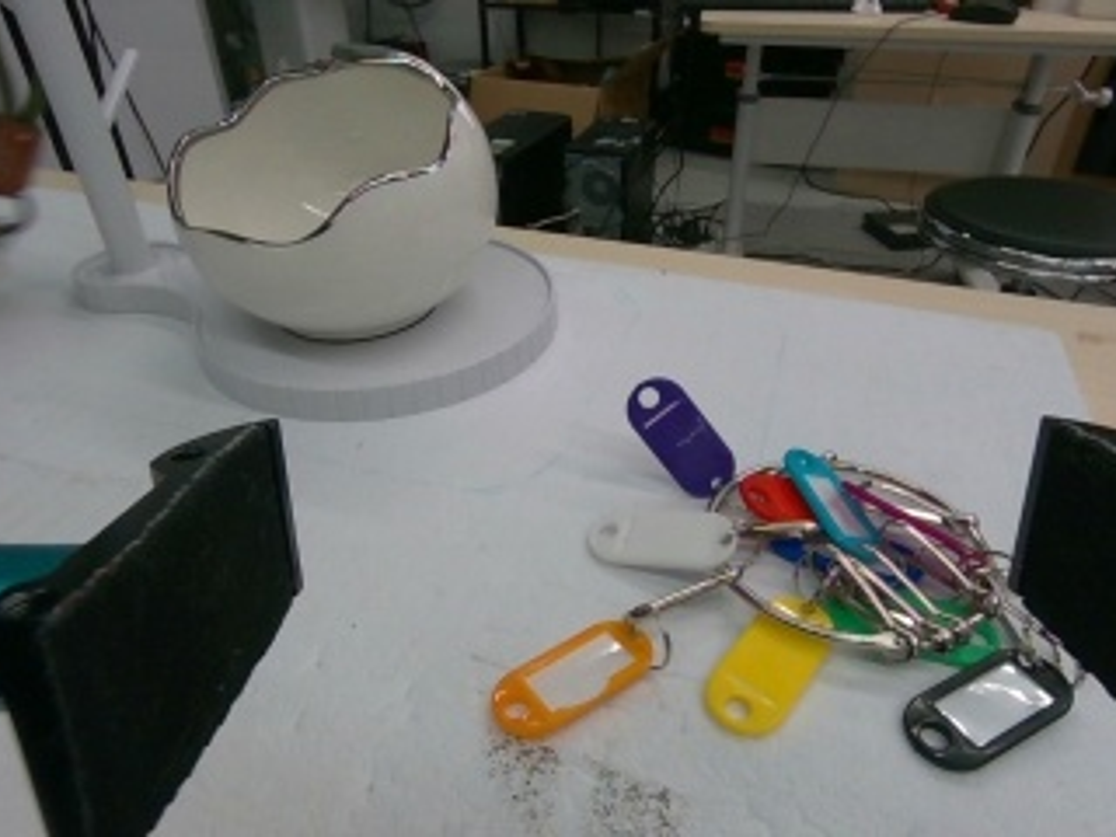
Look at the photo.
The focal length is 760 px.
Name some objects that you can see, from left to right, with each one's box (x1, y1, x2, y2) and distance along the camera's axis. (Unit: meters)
white ceramic bowl: [167, 52, 495, 338], 0.270 m
cardboard box: [471, 42, 666, 136], 2.357 m
colorful key tag bunch: [492, 377, 1071, 771], 0.224 m
hanging keychain: [492, 565, 739, 739], 0.202 m
hanging keychain: [628, 377, 736, 499], 0.257 m
hanging keychain: [704, 596, 834, 736], 0.199 m
hanging keychain: [736, 467, 820, 561], 0.246 m
hanging keychain: [903, 649, 1074, 771], 0.193 m

